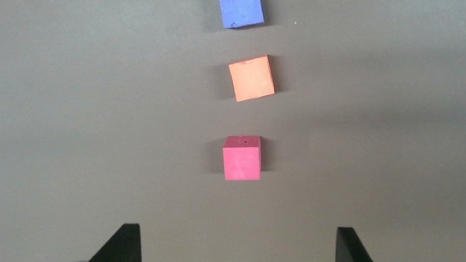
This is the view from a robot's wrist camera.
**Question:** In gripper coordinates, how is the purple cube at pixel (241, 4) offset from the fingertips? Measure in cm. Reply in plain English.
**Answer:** The hand-frame displacement from the fingertips to the purple cube at pixel (241, 4) is 1.8 cm to the left, 20.4 cm up and 34.9 cm forward.

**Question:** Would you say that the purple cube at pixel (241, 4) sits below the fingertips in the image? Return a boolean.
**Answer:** False.

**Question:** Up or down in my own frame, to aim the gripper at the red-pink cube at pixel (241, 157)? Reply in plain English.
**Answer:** To aim directly at the red-pink cube at pixel (241, 157), the end effector must shift, in its own frame, down.

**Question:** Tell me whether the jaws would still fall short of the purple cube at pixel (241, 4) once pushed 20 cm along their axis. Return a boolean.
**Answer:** True

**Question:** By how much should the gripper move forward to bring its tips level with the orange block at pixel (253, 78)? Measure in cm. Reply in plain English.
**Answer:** To be level with the orange block at pixel (253, 78), the gripper must still advance 36.7 cm.

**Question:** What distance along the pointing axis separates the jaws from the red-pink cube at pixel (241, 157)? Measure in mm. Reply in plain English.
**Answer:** Depth-wise, along the approach, the red-pink cube at pixel (241, 157) lies in front of the fingers by 392 mm.

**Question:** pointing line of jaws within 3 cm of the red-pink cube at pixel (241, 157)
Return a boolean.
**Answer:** False

